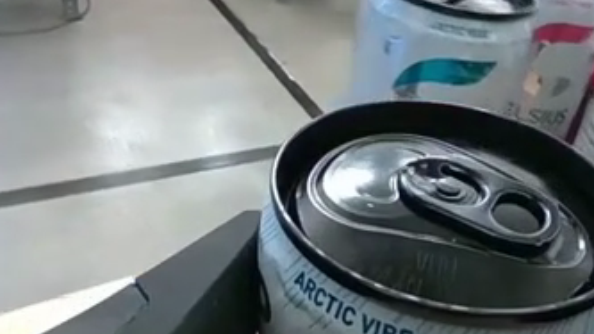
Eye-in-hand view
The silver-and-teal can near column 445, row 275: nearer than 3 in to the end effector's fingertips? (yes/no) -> yes
